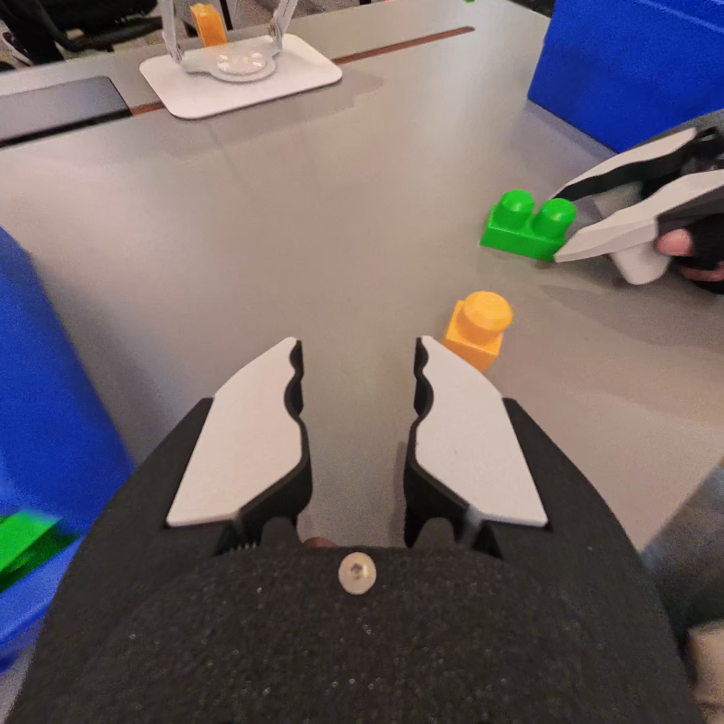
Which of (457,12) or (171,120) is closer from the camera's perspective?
(171,120)

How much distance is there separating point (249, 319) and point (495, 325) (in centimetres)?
16.8

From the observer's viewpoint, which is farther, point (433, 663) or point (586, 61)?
point (586, 61)

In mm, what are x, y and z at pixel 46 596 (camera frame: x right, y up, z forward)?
(-113, -84, 109)

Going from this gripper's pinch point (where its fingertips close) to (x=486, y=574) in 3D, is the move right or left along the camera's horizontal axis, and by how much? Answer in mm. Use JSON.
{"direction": "right", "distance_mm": 21}

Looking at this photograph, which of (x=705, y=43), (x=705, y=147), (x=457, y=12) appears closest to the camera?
(x=705, y=147)

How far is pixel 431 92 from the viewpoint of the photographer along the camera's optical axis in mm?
394

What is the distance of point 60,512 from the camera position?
9.3cm

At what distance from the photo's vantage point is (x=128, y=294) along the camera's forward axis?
0.233 meters

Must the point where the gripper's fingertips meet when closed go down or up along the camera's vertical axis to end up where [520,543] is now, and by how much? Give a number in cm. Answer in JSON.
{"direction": "down", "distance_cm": 4.3}

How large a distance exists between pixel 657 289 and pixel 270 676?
34.8 centimetres

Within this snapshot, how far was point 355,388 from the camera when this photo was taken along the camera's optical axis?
0.204m

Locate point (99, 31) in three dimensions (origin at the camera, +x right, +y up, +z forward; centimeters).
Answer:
(-103.1, 129.8, 119.2)

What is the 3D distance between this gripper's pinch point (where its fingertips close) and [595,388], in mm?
177

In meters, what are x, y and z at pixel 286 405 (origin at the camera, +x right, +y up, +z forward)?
(-0.022, -0.013, 0.089)

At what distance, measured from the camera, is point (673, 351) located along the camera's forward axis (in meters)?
0.224

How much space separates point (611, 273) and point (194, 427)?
0.326m

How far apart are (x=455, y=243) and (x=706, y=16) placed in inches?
18.01

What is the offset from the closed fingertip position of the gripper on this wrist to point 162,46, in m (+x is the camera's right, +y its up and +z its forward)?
(-0.280, 0.434, 0.284)

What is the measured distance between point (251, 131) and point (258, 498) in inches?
16.14

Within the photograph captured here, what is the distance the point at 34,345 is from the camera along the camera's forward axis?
15.2 centimetres

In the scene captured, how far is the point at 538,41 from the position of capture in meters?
0.480

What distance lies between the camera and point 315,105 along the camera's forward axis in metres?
0.369

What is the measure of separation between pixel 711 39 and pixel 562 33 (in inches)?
5.49

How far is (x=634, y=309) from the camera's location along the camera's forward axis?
241 mm

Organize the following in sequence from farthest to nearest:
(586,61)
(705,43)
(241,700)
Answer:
(586,61) → (705,43) → (241,700)
